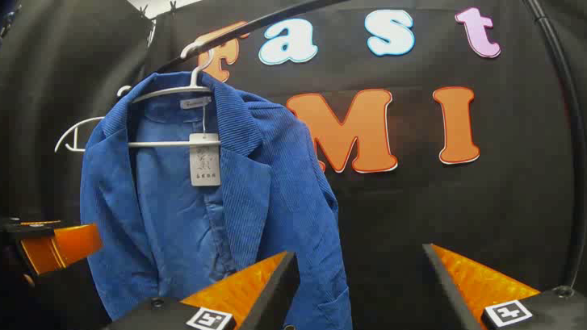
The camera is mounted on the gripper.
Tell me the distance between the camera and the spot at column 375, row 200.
85.3 centimeters

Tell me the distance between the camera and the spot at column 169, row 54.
99.8 centimeters

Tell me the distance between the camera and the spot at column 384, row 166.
83.2 centimeters

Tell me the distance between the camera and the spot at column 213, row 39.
37.8 centimeters

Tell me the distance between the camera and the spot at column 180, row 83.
40.3 centimeters

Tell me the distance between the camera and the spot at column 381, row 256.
86.0 centimeters

